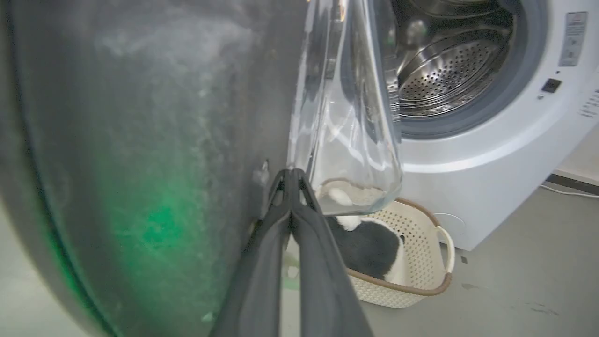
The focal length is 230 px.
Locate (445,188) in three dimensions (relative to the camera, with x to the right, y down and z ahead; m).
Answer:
(0.348, 0.057, 0.525)

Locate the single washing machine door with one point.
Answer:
(140, 141)

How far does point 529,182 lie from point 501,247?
13.46 inches

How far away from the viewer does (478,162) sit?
1.536ft

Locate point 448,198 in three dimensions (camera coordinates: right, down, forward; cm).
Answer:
(36.3, 8.2, 53.8)

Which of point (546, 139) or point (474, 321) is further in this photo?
point (474, 321)

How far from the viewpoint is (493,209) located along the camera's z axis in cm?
51.6

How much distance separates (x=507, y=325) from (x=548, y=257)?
322mm

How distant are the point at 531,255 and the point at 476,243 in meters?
0.25

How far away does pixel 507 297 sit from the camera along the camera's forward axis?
1.821 ft

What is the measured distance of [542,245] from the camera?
26.85 inches

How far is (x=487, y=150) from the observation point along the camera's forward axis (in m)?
0.46

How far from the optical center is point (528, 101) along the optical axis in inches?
15.30

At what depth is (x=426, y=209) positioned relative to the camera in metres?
0.56

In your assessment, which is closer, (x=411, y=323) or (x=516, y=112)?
(x=516, y=112)

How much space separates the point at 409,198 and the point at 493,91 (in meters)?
0.29

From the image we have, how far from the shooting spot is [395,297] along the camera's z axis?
0.45 m

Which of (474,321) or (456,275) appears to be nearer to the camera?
(474,321)
